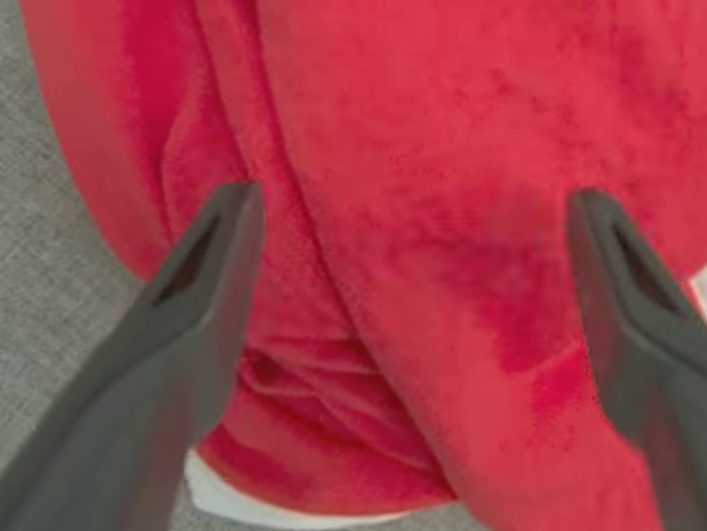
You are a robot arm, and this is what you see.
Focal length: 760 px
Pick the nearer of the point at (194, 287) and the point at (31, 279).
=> the point at (194, 287)
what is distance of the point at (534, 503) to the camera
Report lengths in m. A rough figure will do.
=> 0.13 m
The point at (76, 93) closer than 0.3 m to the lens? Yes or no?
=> yes
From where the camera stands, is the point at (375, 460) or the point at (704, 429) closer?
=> the point at (704, 429)
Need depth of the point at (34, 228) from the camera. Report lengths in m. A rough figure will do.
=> 0.13 m
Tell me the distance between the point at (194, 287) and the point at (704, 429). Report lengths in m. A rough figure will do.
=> 0.06 m
